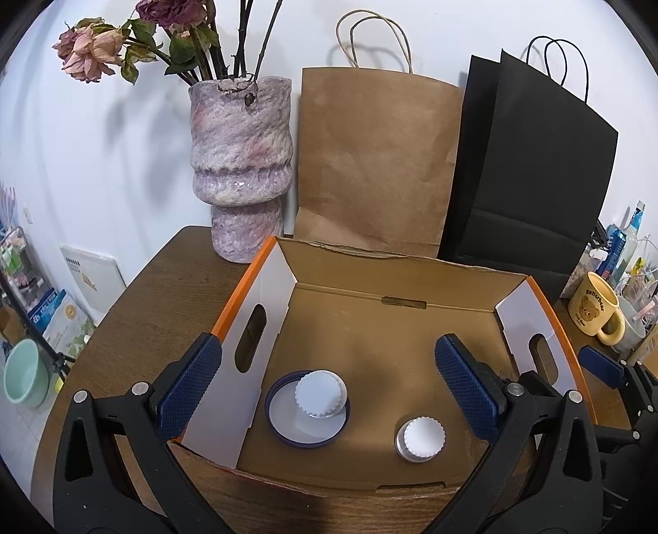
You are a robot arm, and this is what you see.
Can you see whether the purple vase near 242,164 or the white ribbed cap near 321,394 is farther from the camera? purple vase
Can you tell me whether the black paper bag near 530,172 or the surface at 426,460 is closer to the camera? surface at 426,460
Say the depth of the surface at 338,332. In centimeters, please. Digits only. 25.6
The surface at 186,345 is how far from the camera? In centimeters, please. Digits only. 22.1
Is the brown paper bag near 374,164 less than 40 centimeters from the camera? Yes.
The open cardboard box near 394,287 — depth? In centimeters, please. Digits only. 28.7
